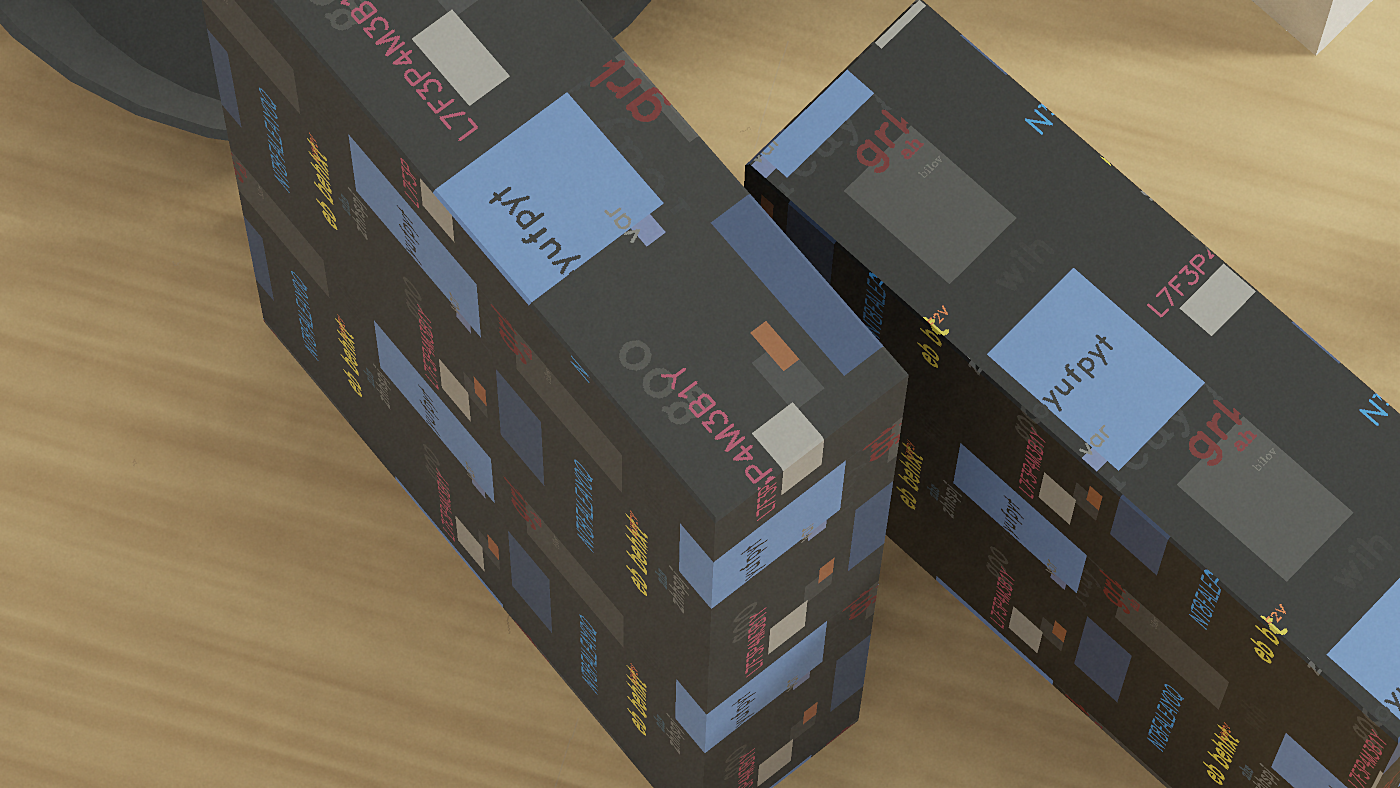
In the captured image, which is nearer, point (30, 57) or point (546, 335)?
point (546, 335)

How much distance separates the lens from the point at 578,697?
1390 mm

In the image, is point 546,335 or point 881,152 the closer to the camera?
point 546,335

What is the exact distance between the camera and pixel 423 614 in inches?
55.08

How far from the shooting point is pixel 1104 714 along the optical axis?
137.7cm

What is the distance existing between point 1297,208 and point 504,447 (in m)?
0.29

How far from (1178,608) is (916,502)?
12.0 centimetres

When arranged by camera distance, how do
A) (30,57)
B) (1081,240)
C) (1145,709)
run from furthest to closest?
(30,57), (1145,709), (1081,240)

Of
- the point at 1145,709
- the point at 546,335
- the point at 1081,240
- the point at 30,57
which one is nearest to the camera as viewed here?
the point at 546,335

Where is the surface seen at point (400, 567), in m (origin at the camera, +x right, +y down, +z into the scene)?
(-0.082, 0.048, 1.404)

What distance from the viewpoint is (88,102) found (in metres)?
1.45

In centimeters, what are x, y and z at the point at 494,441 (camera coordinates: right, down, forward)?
(-5.1, 1.2, 126.5)

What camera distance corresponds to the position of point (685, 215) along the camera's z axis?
1.14m

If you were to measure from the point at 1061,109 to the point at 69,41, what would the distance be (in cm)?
28.0

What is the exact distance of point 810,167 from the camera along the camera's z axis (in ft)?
4.14

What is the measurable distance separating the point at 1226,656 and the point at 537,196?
0.23 metres

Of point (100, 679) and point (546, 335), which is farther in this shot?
point (100, 679)

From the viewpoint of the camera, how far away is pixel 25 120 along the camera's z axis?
1447 mm

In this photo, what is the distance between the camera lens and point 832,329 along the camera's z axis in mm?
1135

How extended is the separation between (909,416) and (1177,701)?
0.10 m

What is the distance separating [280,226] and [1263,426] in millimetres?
262

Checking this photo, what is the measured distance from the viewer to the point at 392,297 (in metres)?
1.26

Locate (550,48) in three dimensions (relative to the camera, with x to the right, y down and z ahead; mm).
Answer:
(-34, -78, 1157)
